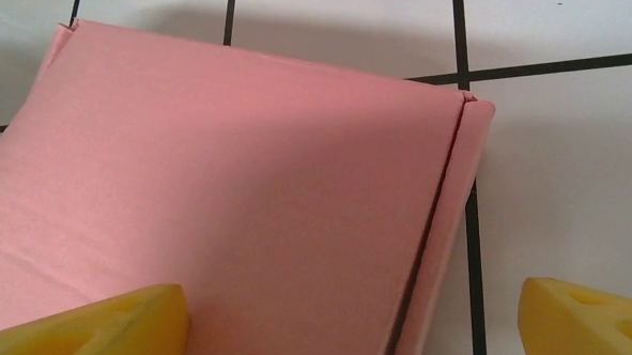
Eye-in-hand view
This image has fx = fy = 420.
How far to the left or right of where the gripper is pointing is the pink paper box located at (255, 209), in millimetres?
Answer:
left by 24
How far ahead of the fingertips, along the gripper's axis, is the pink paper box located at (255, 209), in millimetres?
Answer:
21
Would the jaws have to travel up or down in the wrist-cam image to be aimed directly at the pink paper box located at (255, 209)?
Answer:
up
